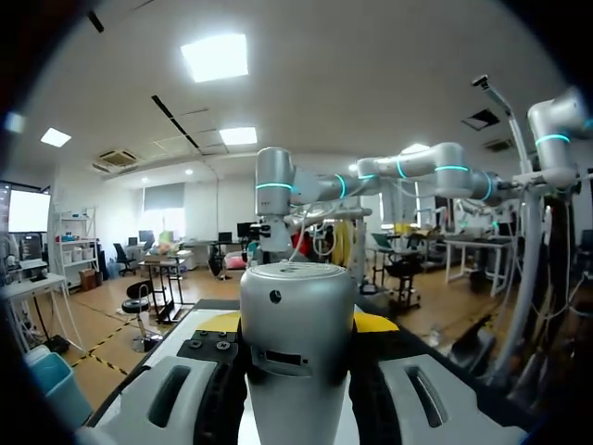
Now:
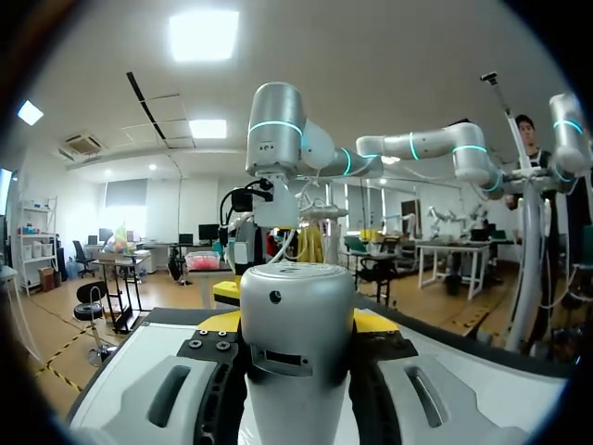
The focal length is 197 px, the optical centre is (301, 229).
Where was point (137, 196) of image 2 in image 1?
[175, 198]
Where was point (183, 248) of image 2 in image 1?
[223, 246]
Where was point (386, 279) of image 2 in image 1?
[408, 275]
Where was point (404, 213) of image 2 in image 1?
[437, 206]
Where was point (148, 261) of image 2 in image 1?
[189, 260]
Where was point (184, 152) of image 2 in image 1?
[218, 157]
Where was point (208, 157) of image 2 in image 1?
[242, 160]
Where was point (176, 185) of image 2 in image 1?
[213, 187]
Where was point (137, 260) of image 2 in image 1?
[180, 261]
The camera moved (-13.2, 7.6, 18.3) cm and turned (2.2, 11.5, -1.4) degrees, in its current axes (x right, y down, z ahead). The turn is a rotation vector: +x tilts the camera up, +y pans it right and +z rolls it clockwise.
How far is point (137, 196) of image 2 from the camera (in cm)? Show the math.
In image 1: (175, 198)
Lens distortion: too large to triangulate
Estimated depth ≈ 347.2 cm
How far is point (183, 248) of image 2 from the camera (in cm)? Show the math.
In image 1: (223, 246)
Lens distortion: too large to triangulate
Estimated depth ≈ 376.8 cm
